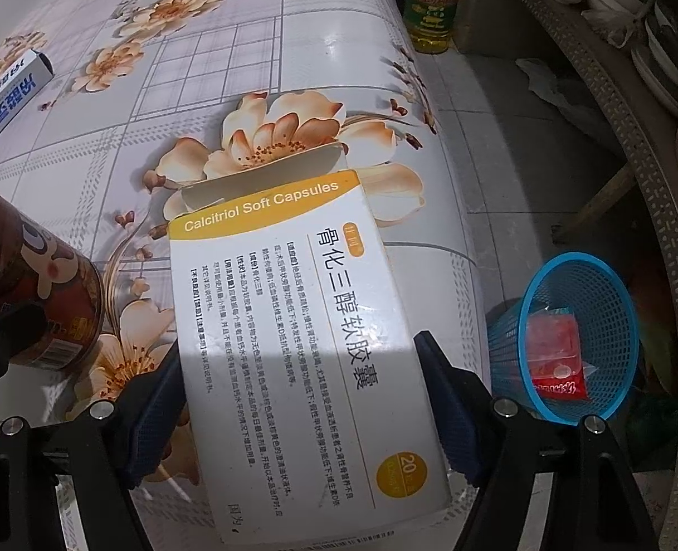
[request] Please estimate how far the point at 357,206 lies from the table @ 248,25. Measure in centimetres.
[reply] Somewhere around 20.3 centimetres.
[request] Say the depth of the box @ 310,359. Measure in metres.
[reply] About 0.093 metres.
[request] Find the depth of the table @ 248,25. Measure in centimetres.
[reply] Roughly 20.2 centimetres from the viewpoint.
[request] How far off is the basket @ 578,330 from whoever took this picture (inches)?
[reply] That's 20.1 inches.
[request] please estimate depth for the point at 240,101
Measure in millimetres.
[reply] The depth is 172 millimetres.
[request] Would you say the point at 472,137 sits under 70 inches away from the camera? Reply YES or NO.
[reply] YES
